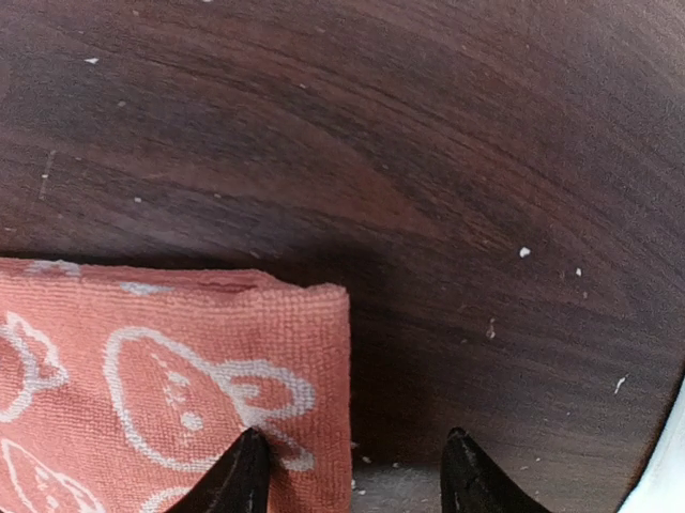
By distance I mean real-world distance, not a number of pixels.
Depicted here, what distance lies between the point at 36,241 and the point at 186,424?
86 millimetres

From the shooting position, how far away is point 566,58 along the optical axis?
0.313ft

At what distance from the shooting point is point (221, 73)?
0.096 metres

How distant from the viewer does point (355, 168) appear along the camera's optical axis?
97 mm

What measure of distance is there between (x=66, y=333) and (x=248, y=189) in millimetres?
74

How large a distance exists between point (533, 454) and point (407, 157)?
4.24 inches

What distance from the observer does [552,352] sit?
100mm

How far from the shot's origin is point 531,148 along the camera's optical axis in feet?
0.317

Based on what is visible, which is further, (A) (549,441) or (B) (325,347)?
(A) (549,441)

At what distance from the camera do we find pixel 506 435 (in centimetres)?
10.1

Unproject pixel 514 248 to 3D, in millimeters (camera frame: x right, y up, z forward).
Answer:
(48, 2, 98)

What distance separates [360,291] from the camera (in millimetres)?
99

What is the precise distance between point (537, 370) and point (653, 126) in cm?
10.0

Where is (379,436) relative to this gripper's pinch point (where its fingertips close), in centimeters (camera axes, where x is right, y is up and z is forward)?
(0.8, -0.1, 0.9)

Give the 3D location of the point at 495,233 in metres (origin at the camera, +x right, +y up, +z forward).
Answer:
(0.042, 0.006, 0.098)

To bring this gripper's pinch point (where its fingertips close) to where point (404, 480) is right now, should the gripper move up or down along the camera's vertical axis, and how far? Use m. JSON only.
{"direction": "down", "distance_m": 0.019}

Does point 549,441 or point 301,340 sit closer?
point 301,340

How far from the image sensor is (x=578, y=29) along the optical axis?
0.094 meters

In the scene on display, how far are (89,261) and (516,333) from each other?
13.7cm

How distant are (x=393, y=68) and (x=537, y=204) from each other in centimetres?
5.8

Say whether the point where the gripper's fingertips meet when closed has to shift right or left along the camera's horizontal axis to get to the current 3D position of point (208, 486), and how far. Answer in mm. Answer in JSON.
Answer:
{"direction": "left", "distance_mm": 31}

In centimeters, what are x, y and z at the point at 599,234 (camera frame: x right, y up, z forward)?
(8.1, 0.6, 9.8)

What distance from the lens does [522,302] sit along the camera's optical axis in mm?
99

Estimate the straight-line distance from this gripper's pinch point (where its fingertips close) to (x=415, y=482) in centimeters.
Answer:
3.0
